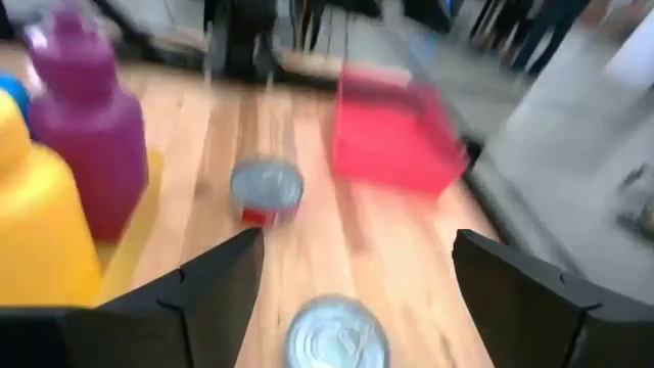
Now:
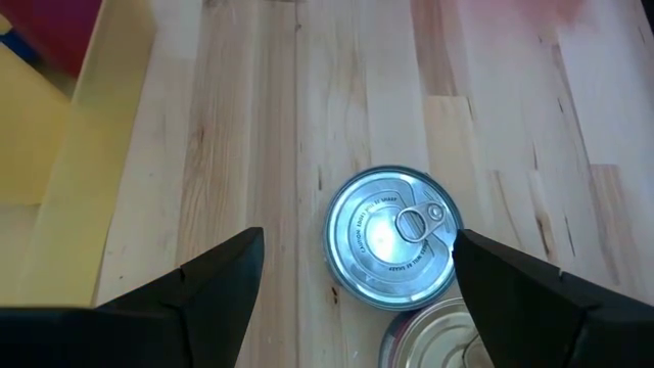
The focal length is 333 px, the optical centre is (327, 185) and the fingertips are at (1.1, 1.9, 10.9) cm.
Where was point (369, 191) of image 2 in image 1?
[318, 324]
